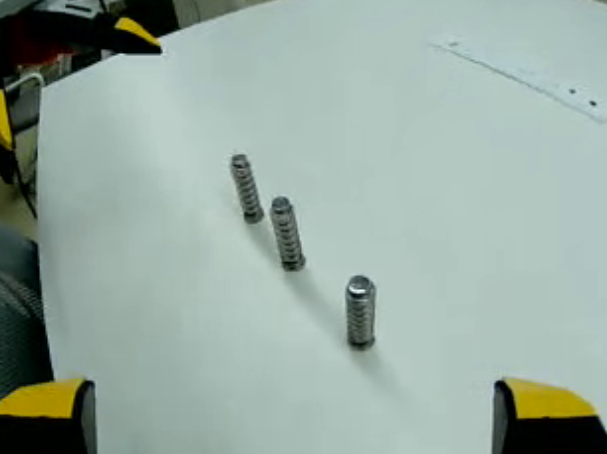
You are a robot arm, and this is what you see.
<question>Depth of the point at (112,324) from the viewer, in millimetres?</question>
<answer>278 millimetres</answer>
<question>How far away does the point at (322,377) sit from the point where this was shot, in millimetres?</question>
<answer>234 millimetres</answer>
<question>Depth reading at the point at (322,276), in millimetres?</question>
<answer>289 millimetres</answer>
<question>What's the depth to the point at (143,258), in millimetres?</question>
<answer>323 millimetres</answer>
